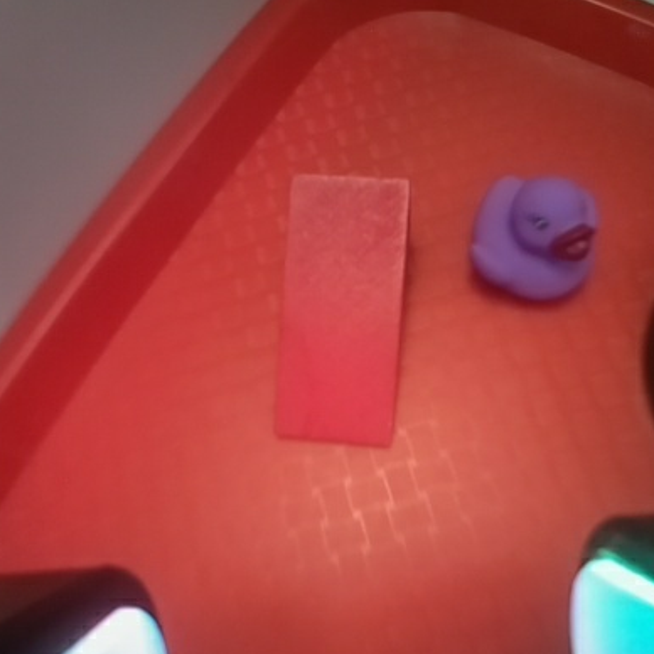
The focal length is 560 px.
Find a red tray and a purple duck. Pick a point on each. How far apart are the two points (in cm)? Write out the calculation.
Red tray: pixel (363, 602), depth ≈ 13.4 cm
Purple duck: pixel (535, 226), depth ≈ 13.6 cm
Difference across the image ≈ 10.1 cm
Depth difference = 13.6 - 13.4 = 0.2 cm
Straight-line distance = √(difference across the image² + depth difference²) = √(10.1² + 0.2²) = 10.1 cm
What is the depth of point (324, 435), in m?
0.143
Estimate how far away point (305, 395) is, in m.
0.143
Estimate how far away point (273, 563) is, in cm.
13.6
